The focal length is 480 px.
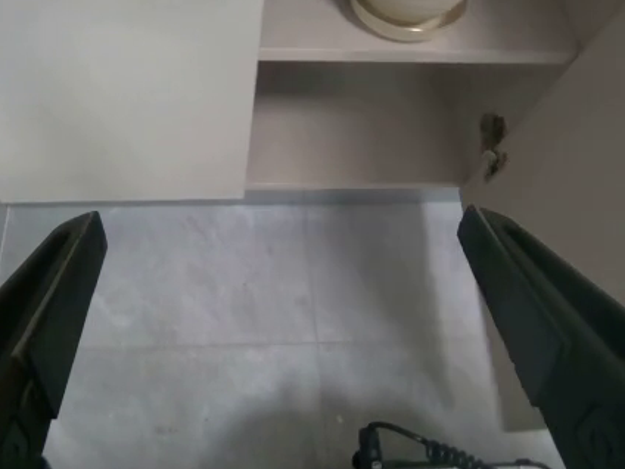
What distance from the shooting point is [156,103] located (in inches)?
22.86

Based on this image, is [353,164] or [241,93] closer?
[241,93]

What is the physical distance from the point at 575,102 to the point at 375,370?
1.623 ft

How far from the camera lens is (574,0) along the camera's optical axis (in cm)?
61.5

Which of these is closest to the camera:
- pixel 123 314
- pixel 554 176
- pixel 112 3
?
pixel 112 3

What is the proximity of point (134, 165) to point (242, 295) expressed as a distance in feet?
0.98

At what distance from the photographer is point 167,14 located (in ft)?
1.54

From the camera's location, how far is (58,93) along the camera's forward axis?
535mm

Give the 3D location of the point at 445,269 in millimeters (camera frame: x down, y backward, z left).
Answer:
(67, -944, -249)

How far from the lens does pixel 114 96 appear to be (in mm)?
555

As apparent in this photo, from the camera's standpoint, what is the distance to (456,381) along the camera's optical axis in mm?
852

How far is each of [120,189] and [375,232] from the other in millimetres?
483

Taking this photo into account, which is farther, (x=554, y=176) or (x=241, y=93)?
(x=554, y=176)

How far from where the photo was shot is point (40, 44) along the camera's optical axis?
47.2cm

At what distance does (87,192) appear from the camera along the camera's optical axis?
72.2cm

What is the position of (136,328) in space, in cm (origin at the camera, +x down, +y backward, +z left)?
(16.1, -78.6, 30.3)

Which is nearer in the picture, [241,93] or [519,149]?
[241,93]

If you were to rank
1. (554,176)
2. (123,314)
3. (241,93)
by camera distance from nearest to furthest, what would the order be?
(241,93) < (554,176) < (123,314)

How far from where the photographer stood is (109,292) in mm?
799

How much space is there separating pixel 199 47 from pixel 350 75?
447mm

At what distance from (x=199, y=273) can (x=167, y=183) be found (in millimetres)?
187

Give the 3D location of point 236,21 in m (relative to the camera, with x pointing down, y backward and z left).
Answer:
(-0.220, -0.491, 0.079)

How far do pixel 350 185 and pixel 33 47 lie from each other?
1.671ft
